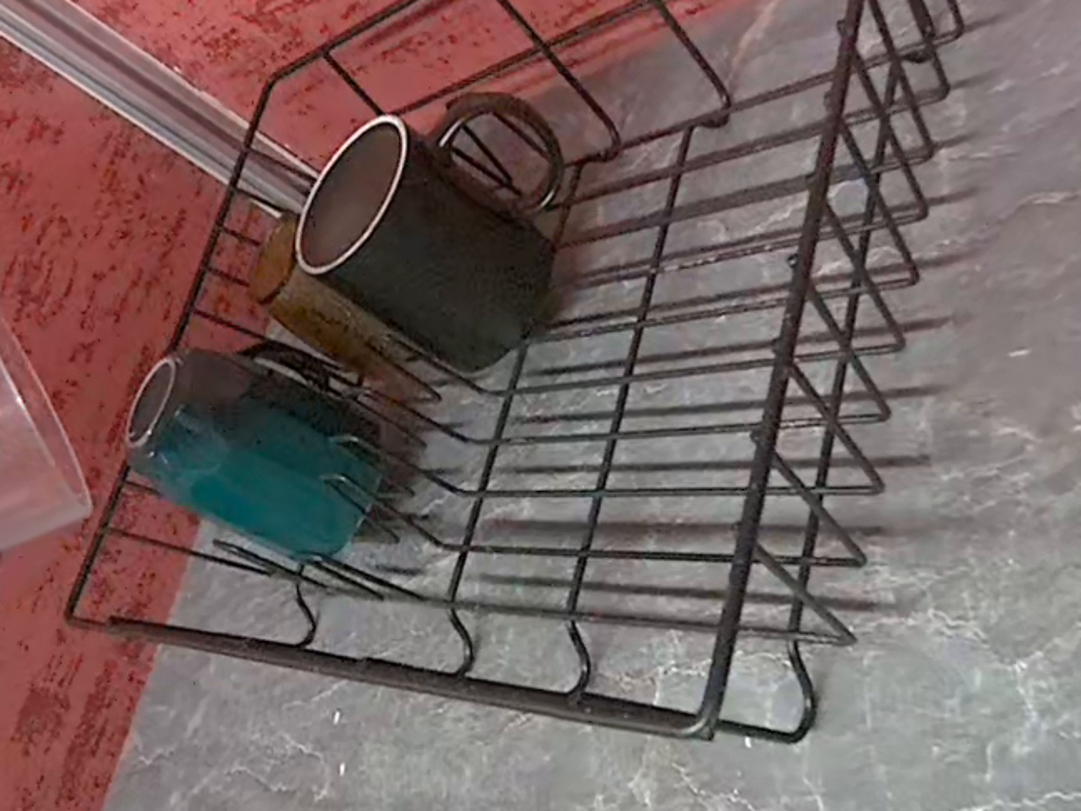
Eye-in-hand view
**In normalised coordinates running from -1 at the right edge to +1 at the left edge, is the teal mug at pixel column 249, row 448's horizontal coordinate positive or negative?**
Positive

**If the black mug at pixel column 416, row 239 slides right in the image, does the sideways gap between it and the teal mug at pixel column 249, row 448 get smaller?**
No

